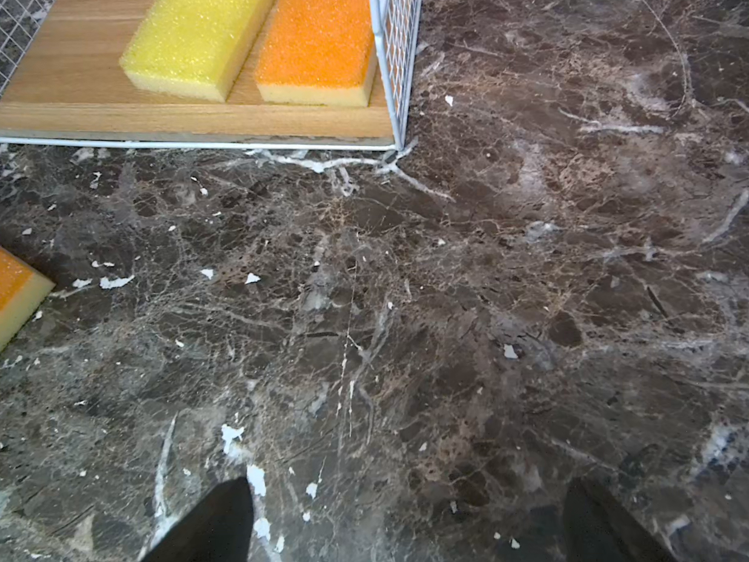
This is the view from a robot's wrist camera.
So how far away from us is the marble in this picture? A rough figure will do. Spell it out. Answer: Twenty-one centimetres.
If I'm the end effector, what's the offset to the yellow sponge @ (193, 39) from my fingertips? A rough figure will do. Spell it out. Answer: Left: thirteen centimetres, up: nine centimetres, forward: twenty-four centimetres.
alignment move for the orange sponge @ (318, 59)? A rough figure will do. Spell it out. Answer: Left: five centimetres, up: eight centimetres.
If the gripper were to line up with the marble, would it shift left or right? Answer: Right.
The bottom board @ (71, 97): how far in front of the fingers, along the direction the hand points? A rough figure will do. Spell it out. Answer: Twenty-five centimetres.
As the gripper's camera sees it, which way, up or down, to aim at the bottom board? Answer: Up.
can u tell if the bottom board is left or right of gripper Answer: Left.
